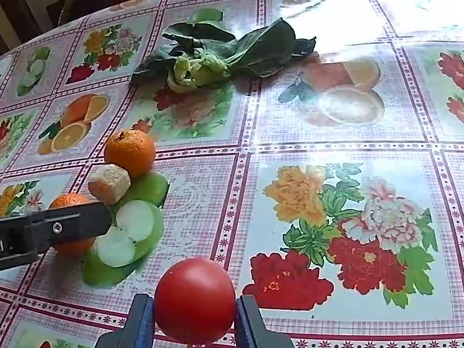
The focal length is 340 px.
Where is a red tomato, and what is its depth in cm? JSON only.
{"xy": [193, 308], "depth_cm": 11.4}
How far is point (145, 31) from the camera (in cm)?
36.3
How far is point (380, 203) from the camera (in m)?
0.158
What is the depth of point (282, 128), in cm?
21.7
